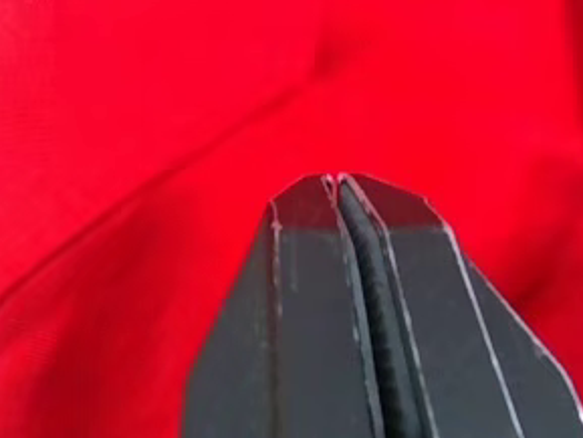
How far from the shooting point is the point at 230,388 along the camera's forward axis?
0.206 feet

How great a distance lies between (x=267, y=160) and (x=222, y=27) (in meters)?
0.020

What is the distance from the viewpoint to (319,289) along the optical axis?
0.069m

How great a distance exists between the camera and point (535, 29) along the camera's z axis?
0.413 ft

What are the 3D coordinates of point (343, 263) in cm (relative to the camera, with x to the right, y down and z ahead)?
(0.5, 0.4, 7.2)

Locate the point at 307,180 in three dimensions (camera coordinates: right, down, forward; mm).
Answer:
(2, -4, 85)

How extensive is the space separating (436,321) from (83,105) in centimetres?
5.7

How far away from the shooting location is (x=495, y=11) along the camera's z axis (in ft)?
0.410

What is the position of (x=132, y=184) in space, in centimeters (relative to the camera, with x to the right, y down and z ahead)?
(-2.1, -0.4, 10.2)

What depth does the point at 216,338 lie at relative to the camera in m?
0.067

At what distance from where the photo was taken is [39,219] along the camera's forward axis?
98 mm

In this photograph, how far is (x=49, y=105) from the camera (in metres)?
0.100

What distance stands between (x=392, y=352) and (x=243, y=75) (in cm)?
5.6

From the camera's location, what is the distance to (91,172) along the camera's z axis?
10.1cm

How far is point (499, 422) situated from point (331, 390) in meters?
0.012

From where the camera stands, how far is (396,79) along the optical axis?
0.118 metres

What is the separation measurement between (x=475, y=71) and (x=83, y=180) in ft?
0.200
